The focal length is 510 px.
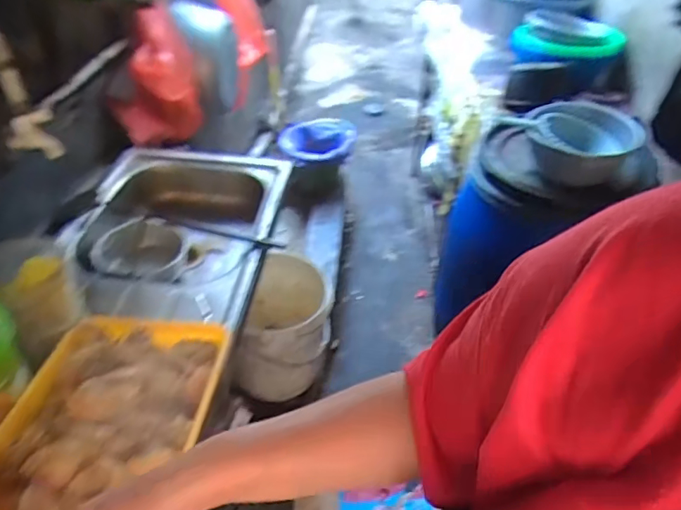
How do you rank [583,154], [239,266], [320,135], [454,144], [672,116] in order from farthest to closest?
[320,135] > [454,144] > [672,116] > [583,154] > [239,266]

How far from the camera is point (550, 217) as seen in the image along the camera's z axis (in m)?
1.226

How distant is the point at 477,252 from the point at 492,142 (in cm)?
29.1

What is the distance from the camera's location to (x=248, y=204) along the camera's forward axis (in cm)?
134.5

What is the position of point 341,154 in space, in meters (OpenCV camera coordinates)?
(0.004, -0.410, 2.053)

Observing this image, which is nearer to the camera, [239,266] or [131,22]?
[239,266]

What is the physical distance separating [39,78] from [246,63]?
1424 mm

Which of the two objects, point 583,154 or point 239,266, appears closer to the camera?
point 239,266

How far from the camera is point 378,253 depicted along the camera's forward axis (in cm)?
218.1

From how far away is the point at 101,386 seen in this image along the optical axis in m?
0.672

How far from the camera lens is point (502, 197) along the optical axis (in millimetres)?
1163

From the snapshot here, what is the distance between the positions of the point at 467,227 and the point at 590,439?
1.091 m

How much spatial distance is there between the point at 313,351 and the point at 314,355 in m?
0.016

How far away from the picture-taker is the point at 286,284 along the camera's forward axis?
4.760ft

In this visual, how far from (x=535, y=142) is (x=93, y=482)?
3.616 ft

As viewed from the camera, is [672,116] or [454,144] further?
[454,144]

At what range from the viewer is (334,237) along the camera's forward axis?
194.6cm

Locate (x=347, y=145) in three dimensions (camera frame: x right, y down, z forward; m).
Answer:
(0.031, -0.459, 2.120)

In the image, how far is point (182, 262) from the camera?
1.138 meters

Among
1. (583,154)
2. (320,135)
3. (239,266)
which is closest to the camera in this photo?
(239,266)

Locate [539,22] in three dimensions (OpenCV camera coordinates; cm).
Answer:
(74.8, -87.8, 190.3)

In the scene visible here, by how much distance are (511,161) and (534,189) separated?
0.501 feet

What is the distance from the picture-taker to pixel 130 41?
3.935ft
